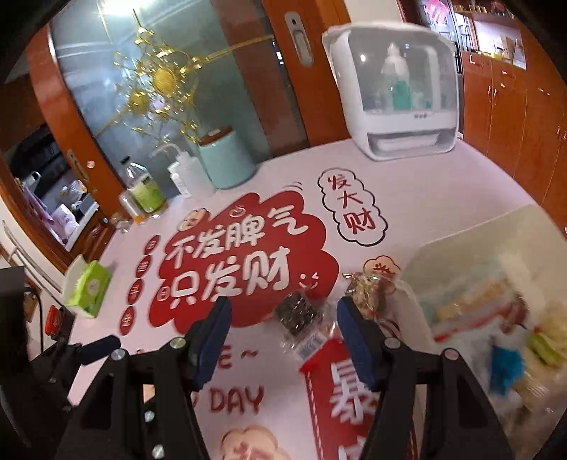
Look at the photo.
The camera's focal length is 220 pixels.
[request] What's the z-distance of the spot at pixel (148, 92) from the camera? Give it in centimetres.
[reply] approx. 37.2 cm
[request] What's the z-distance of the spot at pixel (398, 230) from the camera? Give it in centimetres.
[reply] approx. 27.0 cm
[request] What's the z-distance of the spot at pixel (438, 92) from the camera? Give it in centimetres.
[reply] approx. 25.4 cm
